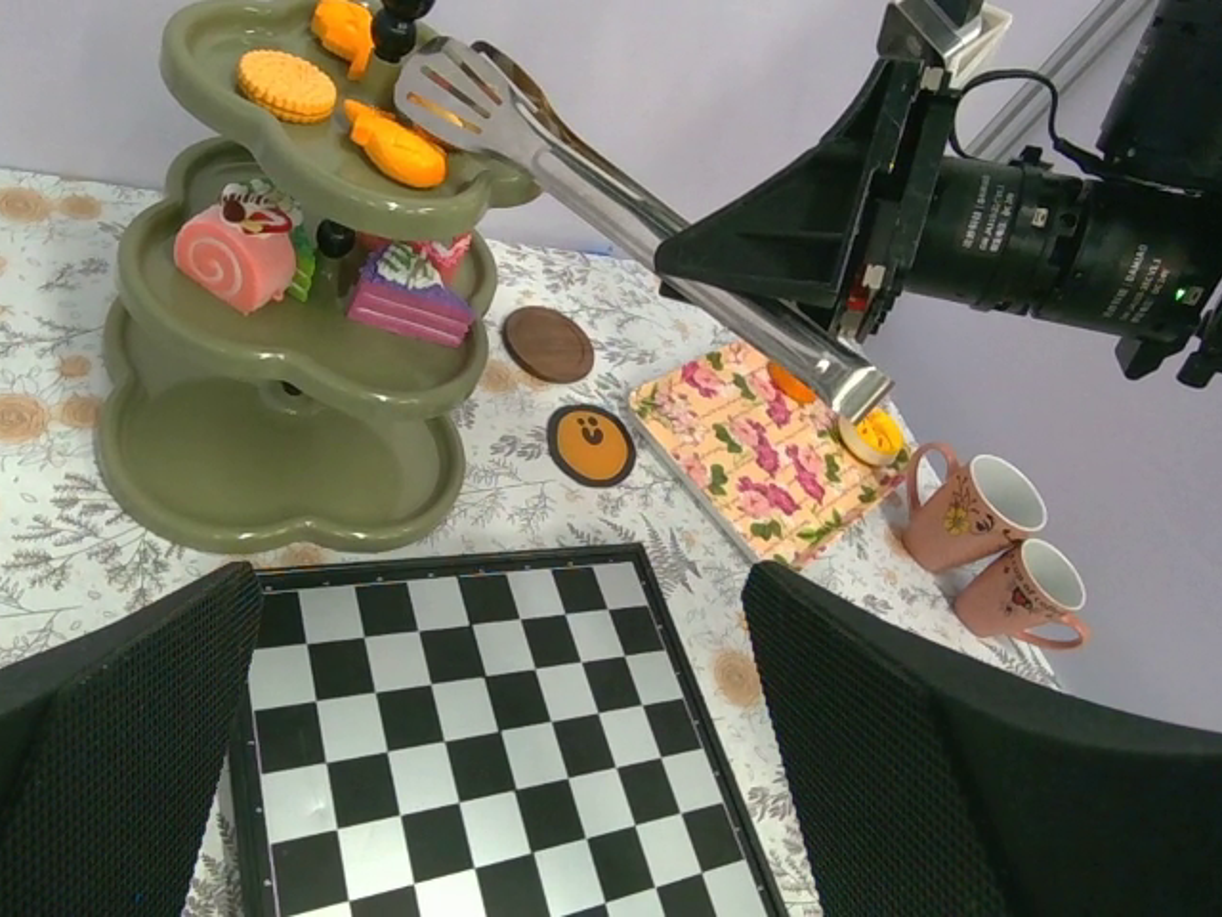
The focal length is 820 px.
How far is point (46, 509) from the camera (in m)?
0.490
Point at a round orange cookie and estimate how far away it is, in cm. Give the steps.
Location: (285, 85)
Opposite edges: (245, 56), (330, 114)
Apparent span = √((330 − 245)² + (114 − 56)²) = 103 px
Real span ≈ 5.0 cm
Depth = focal length × real span / apparent span = 820 × 5.0 / 103 = 39.8 cm
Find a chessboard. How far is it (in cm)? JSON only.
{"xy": [476, 763], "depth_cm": 48.1}
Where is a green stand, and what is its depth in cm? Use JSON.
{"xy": [279, 440], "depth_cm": 57.4}
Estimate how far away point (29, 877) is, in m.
0.075
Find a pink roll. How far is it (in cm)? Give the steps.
Location: (235, 262)
Opposite edges: (178, 237), (291, 284)
Apparent span = √((291 − 178)² + (284 − 237)²) = 122 px
Real span ≈ 6.3 cm
Depth = focal length × real span / apparent span = 820 × 6.3 / 122 = 42.3 cm
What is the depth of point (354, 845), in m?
0.430
